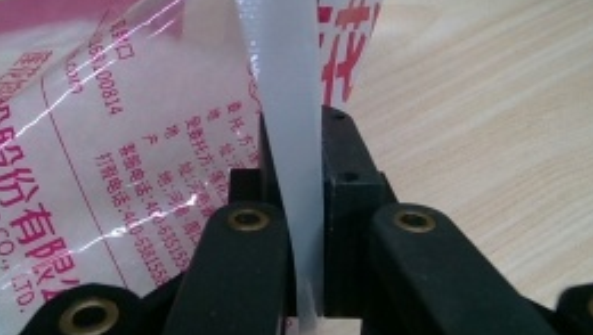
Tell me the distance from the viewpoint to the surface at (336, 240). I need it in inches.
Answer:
3 inches
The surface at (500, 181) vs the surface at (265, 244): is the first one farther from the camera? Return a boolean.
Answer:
True
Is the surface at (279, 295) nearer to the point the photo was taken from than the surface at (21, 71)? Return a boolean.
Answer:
True
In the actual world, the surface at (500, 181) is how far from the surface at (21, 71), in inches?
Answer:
7 inches
